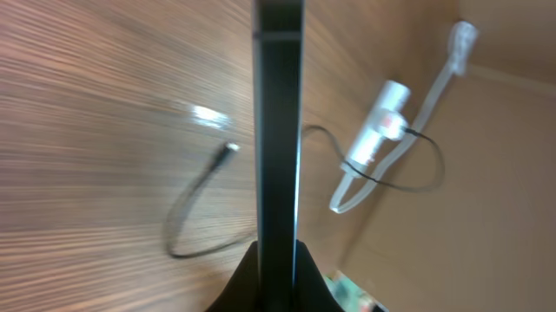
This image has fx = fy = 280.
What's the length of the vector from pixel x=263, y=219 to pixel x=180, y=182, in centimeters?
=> Around 26.0cm.
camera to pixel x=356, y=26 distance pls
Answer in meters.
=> Around 0.390m.
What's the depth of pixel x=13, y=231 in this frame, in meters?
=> Around 0.212m.
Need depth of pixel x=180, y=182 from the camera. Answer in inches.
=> Around 11.9in.
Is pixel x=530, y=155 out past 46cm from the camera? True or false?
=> True.
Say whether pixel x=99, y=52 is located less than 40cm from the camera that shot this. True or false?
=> True.
